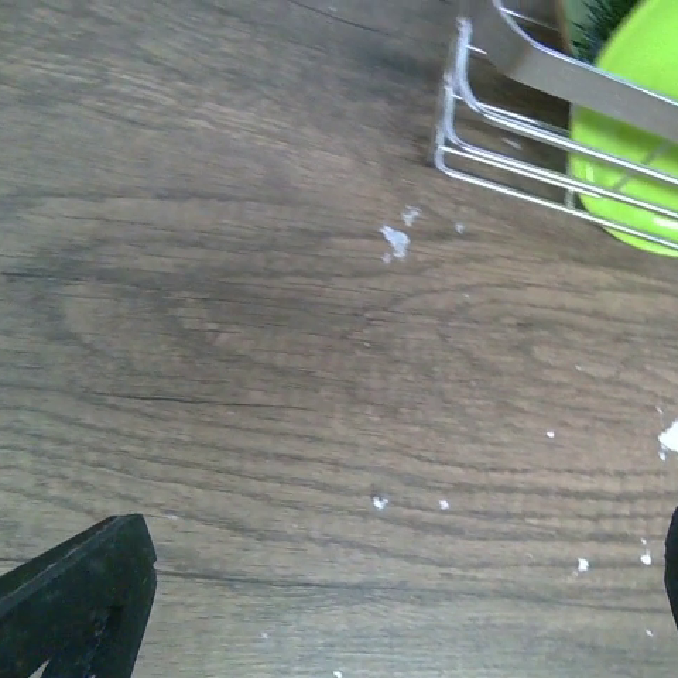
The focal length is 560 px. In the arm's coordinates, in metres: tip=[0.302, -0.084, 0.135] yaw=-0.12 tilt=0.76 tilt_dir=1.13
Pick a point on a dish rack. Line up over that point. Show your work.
Dish rack: pixel (502, 36)
Going straight down, the gripper lands at: (314, 521)
Error right in the picture ≈ 0.033 m
Error up in the picture ≈ 0.129 m
Picture right, in the arm's axes = (cos(yaw), sin(yaw)) = (cos(-0.12), sin(-0.12)) = (0.993, -0.120)
Picture up, in the arm's axes = (-sin(yaw), cos(yaw)) = (0.120, 0.993)
Move = error right × picture right + error up × picture up = 0.033 × (0.993, -0.120) + 0.129 × (0.120, 0.993) = (0.048, 0.124) m
New position = tip + move = (0.302, -0.084) + (0.048, 0.124) = (0.350, 0.040) m
Distance to move = √(0.048² + 0.124²) = 0.133 m
Lined up already (within 0.02 m)? 0.133 ≥ 0.02, so no
